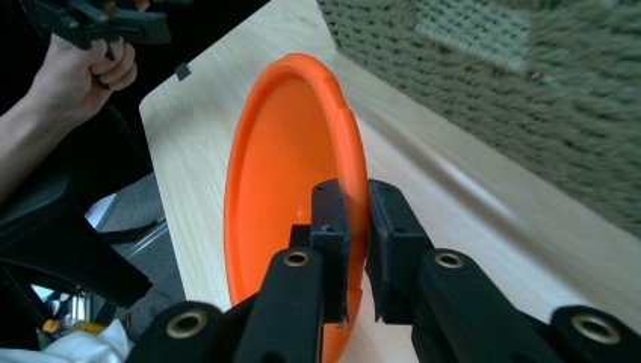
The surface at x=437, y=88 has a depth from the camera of 23.7 cm.
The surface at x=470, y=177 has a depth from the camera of 21.9 cm.
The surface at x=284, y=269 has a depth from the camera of 6.6 cm.
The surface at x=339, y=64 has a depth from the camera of 35.3 cm.
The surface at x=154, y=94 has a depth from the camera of 51.3 cm.
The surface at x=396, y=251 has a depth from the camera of 7.3 cm.
